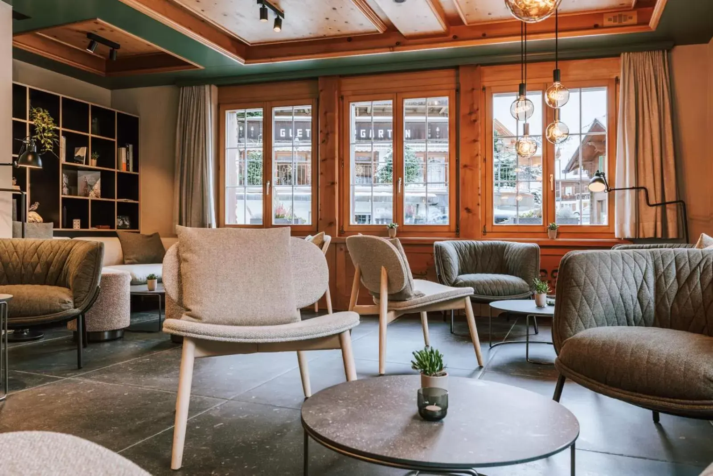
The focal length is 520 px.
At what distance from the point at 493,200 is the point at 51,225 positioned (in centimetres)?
453

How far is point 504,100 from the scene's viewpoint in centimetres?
575

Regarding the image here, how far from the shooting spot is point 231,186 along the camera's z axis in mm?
6648

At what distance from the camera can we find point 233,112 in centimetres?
666

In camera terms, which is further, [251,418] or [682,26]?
[682,26]

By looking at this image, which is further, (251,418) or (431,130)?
(431,130)

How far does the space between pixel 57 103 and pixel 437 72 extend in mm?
4276

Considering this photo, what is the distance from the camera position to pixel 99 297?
414 centimetres

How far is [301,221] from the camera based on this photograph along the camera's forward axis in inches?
252

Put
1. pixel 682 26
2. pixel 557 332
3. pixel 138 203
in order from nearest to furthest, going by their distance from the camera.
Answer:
pixel 557 332 < pixel 682 26 < pixel 138 203

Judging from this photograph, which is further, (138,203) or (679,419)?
(138,203)

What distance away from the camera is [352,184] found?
6195 millimetres

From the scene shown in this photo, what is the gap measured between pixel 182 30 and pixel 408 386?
437cm

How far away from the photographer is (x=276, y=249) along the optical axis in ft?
8.23

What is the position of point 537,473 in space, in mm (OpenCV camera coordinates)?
(643, 839, 1862)

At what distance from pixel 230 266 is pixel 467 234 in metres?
3.78

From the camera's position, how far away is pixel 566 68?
216 inches

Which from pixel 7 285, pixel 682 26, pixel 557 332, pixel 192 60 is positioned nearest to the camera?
pixel 557 332

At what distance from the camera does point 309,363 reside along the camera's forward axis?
353 centimetres

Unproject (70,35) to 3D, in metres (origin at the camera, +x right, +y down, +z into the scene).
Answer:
(-2.99, -2.11, 5.46)

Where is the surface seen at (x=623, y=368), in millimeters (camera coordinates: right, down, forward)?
(889, 434, 1744)

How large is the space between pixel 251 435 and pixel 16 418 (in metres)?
1.15

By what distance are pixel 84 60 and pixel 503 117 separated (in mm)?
4868
